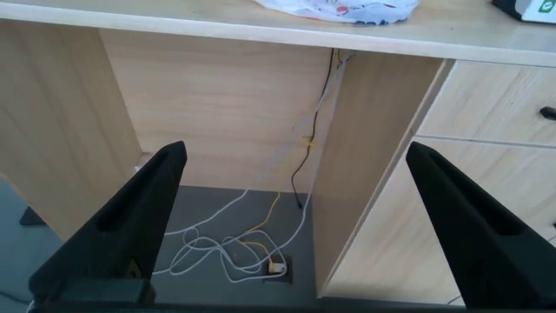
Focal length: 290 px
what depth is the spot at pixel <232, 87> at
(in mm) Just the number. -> 973
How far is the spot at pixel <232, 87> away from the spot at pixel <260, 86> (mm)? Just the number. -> 92
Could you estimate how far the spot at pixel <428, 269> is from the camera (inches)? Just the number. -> 33.1
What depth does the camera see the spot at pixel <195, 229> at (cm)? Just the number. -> 121.8
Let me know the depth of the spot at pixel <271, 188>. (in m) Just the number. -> 1.351
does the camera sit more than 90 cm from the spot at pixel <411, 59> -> no
